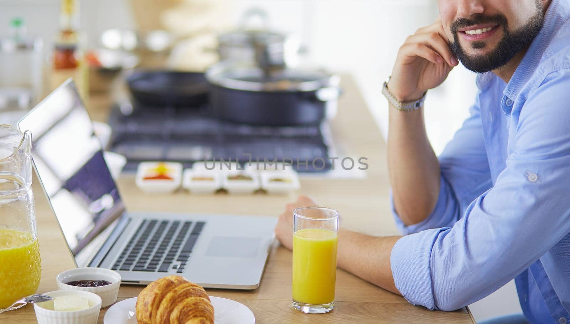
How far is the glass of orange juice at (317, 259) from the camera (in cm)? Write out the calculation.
Endpoints: (315, 206), (313, 313)
Physical span ≈ 14.5 cm
Apparent span = √((315 - 313)² + (313 - 206)²) = 107 px
Focal length ≈ 1290 px
Distance = focal length × physical span / apparent span = 1290 × 14.5 / 107 = 174.8 cm
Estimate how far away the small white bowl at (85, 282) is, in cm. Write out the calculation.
Endpoints: (57, 275), (116, 301)
Physical span ≈ 8.7 cm
Apparent span = √((116 - 57)² + (301 - 275)²) = 64 px
Distance = focal length × physical span / apparent span = 1290 × 8.7 / 64 = 175.4 cm
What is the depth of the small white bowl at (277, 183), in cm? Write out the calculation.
Endpoints: (260, 182), (300, 182)
Physical span ≈ 7.0 cm
Apparent span = 300 - 260 = 40 px
Distance = focal length × physical span / apparent span = 1290 × 7.0 / 40 = 225.8 cm
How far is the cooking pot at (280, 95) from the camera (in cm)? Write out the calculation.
Endpoints: (209, 90), (337, 99)
Physical span ≈ 26.9 cm
Apparent span = √((337 - 209)² + (99 - 90)²) = 128 px
Distance = focal length × physical span / apparent span = 1290 × 26.9 / 128 = 271.1 cm
